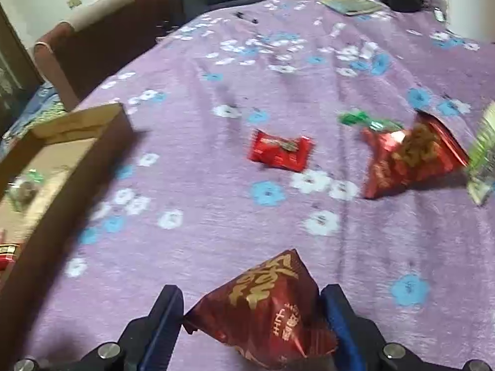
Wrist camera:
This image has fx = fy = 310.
### If a robot mixed up left and right and fetched what it thought was the right one of the green-and-white packet at x=489, y=154 and the dark red pyramid-shaped packet at x=264, y=309 in this image, which would it bring, the green-and-white packet at x=489, y=154 or the dark red pyramid-shaped packet at x=264, y=309?
The dark red pyramid-shaped packet

### If the green-and-white packet at x=489, y=154 were knocked directly away from the dark red pyramid-shaped packet at x=264, y=309, would it slide toward the right or left edge of the picture?
Right

